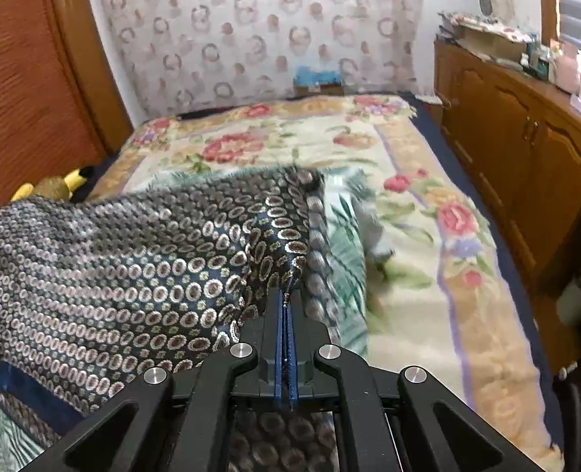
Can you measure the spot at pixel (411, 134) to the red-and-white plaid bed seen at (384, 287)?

no red-and-white plaid bed in this image

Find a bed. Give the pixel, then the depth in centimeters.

(424, 205), 64.4 cm

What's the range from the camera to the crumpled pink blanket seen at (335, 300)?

crumpled pink blanket not visible

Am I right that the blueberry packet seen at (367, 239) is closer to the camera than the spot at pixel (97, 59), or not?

blueberry packet not found

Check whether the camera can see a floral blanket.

yes

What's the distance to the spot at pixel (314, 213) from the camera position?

26.2 cm

